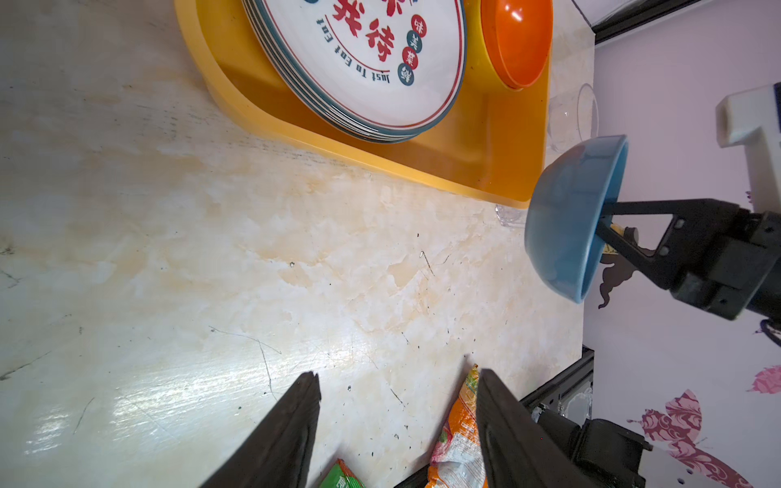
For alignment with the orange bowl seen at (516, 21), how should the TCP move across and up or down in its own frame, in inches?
right 6.1 / up 6.1
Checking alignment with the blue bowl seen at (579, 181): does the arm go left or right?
right
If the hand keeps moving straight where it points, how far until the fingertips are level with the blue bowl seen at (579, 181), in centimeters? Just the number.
11.6
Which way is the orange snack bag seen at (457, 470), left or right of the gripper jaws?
right
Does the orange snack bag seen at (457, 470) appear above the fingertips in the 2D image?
No
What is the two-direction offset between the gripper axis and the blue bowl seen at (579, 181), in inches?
right 5.0 / up 1.3
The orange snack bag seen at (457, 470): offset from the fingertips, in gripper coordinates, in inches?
right 3.0 / down 11.3 / forward 4.2
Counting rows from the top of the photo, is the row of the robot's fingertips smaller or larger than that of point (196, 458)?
Smaller
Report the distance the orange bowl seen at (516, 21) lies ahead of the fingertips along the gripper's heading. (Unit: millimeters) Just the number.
338
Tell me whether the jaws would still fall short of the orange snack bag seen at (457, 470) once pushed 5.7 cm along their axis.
Yes
